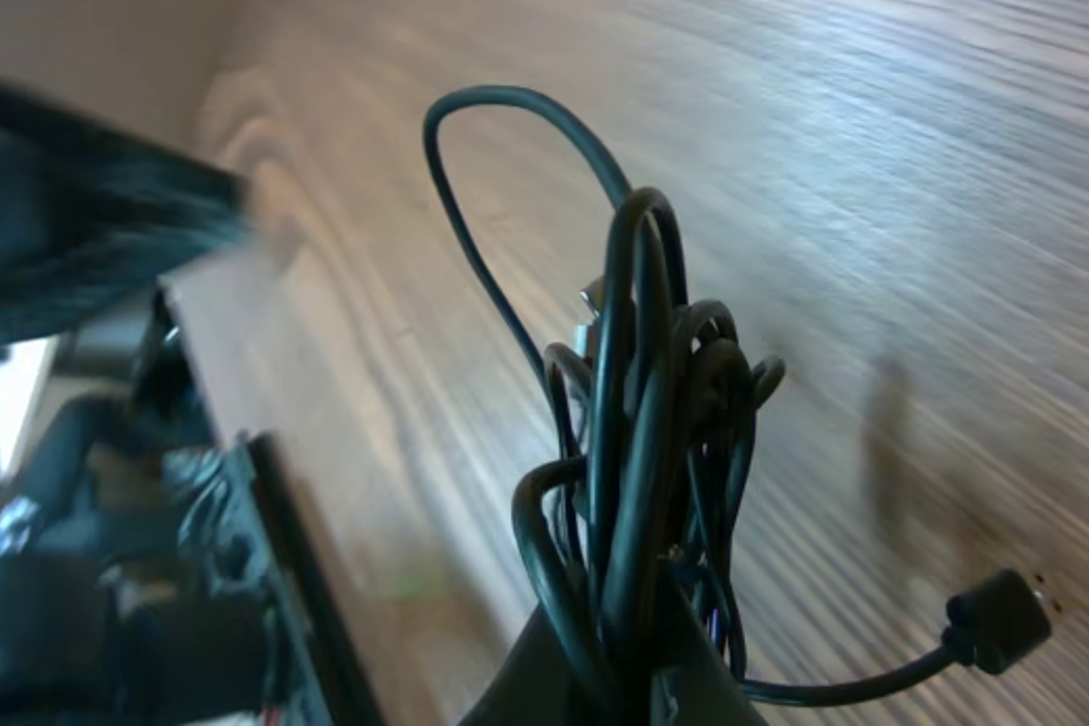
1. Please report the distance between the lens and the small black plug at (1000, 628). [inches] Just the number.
6.0
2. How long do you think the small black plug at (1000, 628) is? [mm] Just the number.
26
